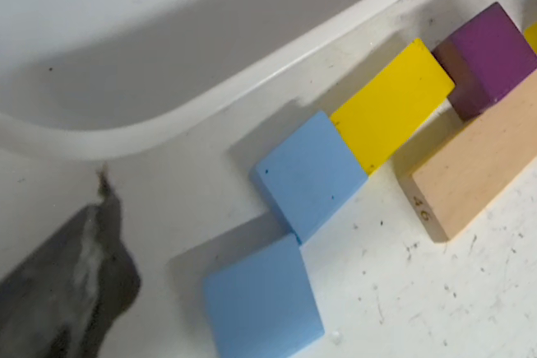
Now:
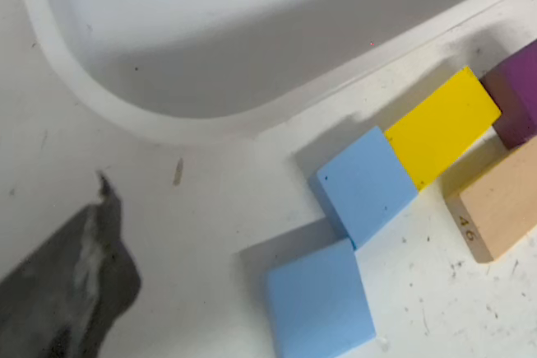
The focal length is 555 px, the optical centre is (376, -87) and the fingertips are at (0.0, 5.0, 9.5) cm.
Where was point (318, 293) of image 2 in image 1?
[261, 294]
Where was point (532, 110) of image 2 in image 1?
[486, 81]
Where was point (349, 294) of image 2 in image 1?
[294, 291]
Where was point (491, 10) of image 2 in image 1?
out of view
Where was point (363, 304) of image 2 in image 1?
[311, 301]
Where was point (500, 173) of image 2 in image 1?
[455, 148]
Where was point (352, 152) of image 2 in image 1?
[295, 141]
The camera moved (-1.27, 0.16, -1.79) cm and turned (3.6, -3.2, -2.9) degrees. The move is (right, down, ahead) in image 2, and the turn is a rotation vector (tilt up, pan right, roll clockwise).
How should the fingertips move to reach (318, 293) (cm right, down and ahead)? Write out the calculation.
Match in image 1: (261, 294)
Lens distortion: small
Corrected for the turn = (261, 294) rotated by (-3.6, 3.2, 2.9) degrees = (268, 337)
Parallax in x = 268 - 318 = -50 px
Pixels from centre = 268 - 376 = -108 px
Depth = (focal length * move right - pixels from centre * move ahead) / parallax = (555 * (-1.27) - (-108) * (-1.79)) / (-50) = (-704.85 - 193.32) / (-50) = -898.17 / (-50) = 18.0 cm
Right of the camera ≈ -1.9 cm
Down from the camera ≈ 11.5 cm
Offset = (right, down, depth) - fingertips = (-1.9, 11.5, 18.0) - (0.0, 5.0, 9.5) = (-1.9, 6.5, 8.5) cm
Between the fingers? no
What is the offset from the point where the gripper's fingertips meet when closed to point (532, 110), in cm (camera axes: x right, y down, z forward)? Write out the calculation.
Match in image 1: (486, 81)
Lens distortion: small
Corrected for the turn = (486, 81) rotated by (-3.6, 3.2, 2.9) degrees = (512, 129)
Parallax in x = 512 - 532 = -20 px
Pixels from centre = 512 - 376 = 136 px
Depth = (focal length * move right - pixels from centre * move ahead) / parallax = (555 * (-1.27) - 136 * (-1.79)) / (-20) = (-704.85 - (-243.44)) / (-20) = -461.41 / (-20) = 23.1 cm
Right of the camera ≈ 6.5 cm
Down from the camera ≈ 7.7 cm
Offset = (right, down, depth) - fingertips = (6.5, 7.7, 23.1) - (0.0, 5.0, 9.5) = (6.5, 2.7, 13.6) cm
Between the fingers? no
